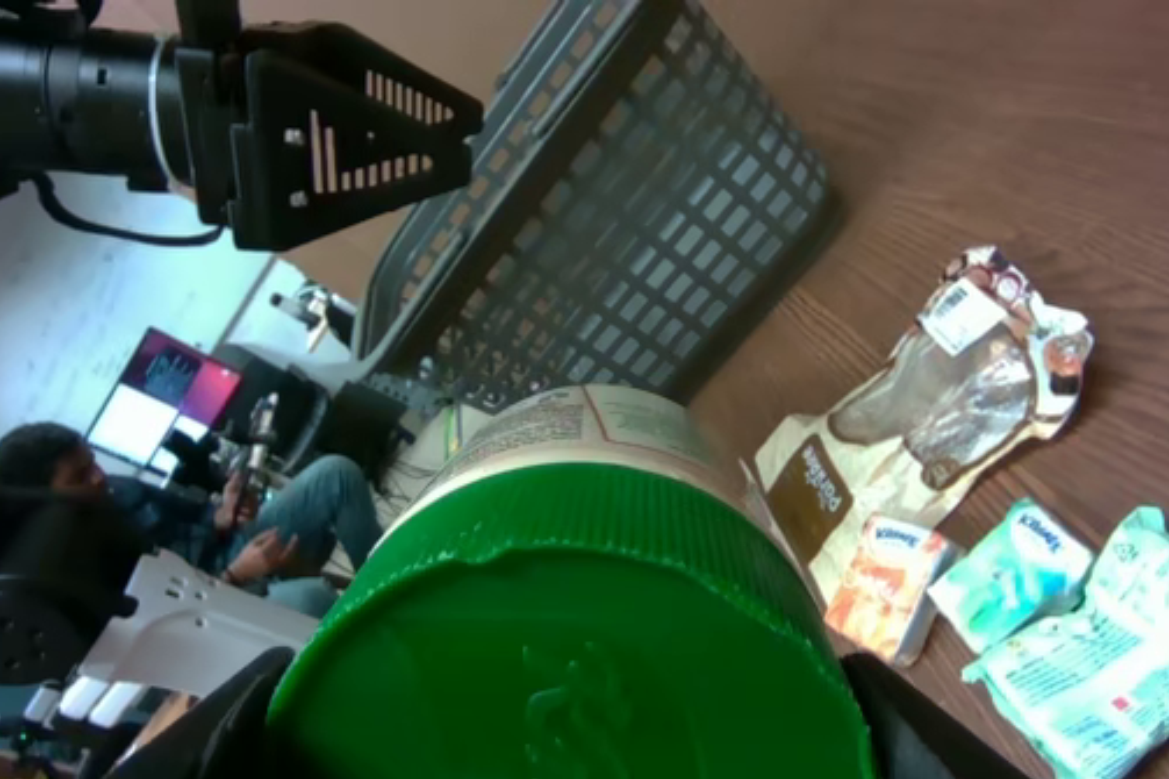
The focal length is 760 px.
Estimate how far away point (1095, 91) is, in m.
0.525
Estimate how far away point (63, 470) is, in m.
1.841
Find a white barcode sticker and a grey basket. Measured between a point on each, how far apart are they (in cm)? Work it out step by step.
White barcode sticker: at (965, 312), depth: about 47.8 cm
Grey basket: at (589, 270), depth: about 61.8 cm
Difference across the image: about 24.6 cm
Depth difference = 61.8 - 47.8 = 14.0 cm
Distance = sqrt(difference across the image^2 + depth difference^2) = sqrt(24.6^2 + 14.0^2) = 28.3 cm
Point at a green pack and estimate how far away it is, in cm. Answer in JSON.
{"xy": [1112, 675], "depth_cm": 32.6}
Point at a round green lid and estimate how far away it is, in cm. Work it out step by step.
Pixel: (563, 677)
Edge pixels: (305, 649), (828, 649)
Size in pixels = 828 - 305 = 523 px
Actual size: about 5.2 cm
Distance from the camera = focal length * actual size / size in pixels = 760 * 5.2 / 523 = 7.6 cm
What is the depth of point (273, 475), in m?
2.710
